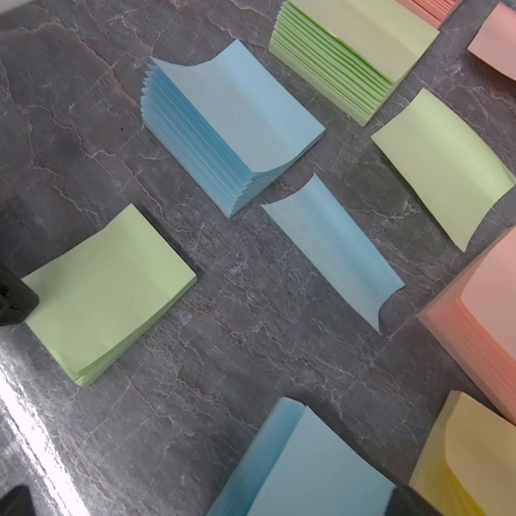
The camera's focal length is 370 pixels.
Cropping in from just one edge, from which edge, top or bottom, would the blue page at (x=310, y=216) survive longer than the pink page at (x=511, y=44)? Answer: top
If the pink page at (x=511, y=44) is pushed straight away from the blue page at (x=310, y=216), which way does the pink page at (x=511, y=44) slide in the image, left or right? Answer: right
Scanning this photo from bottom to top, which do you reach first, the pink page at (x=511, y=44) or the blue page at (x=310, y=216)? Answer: the blue page
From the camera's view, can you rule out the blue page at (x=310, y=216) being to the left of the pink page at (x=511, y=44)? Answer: no
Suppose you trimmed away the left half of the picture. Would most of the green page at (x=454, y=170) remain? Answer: yes
